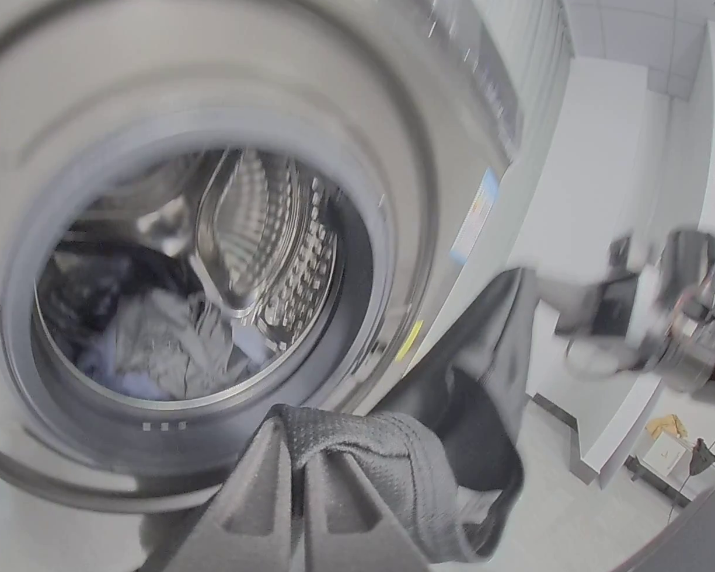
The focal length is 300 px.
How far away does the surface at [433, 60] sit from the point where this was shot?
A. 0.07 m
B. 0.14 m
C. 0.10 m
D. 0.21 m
D. 0.21 m
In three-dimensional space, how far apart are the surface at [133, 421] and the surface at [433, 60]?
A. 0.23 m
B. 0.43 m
B. 0.43 m
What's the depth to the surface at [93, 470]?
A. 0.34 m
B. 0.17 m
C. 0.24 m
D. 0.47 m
B. 0.17 m
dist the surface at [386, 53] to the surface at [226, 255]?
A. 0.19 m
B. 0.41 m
B. 0.41 m
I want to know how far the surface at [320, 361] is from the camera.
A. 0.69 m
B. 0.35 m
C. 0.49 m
B. 0.35 m
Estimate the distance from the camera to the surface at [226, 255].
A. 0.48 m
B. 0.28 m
A. 0.48 m
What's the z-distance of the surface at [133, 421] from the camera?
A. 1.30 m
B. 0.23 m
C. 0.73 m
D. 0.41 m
B. 0.23 m
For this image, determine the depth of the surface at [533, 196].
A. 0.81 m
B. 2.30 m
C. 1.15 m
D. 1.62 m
B. 2.30 m
